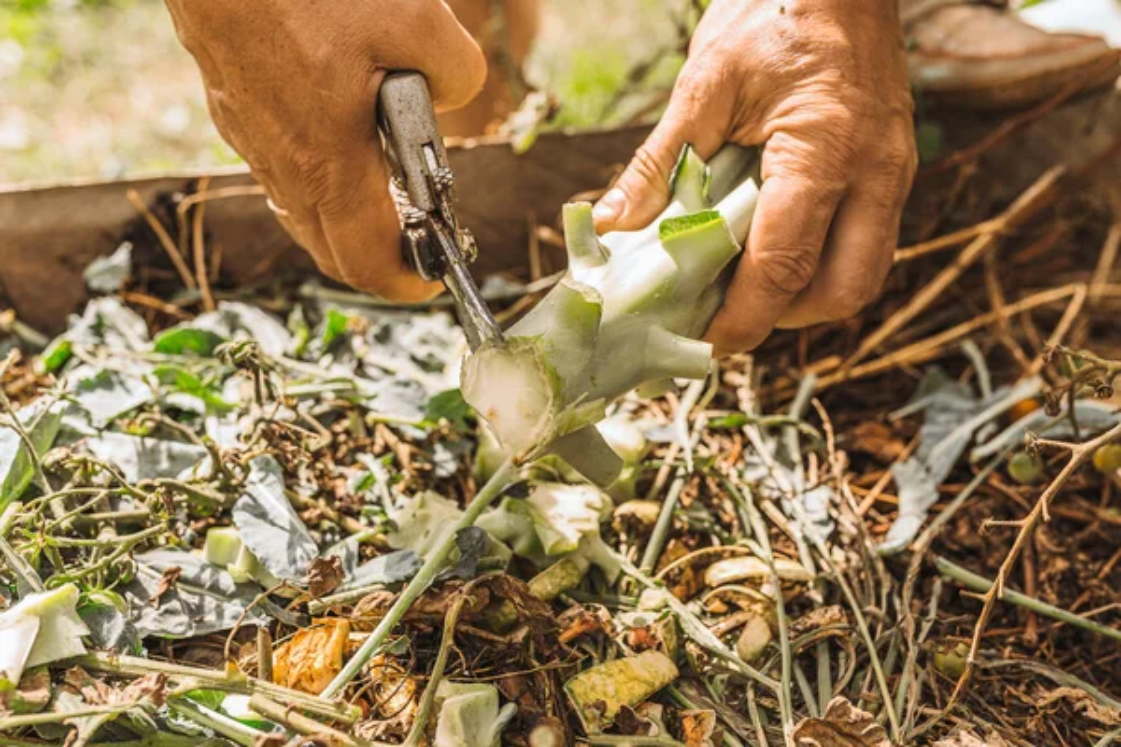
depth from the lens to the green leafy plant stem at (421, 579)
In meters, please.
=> 0.61
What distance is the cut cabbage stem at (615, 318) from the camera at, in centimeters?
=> 66
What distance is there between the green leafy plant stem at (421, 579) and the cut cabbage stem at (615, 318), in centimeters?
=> 15
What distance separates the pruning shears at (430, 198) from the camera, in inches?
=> 26
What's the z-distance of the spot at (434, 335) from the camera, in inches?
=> 34
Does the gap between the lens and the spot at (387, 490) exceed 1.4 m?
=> no
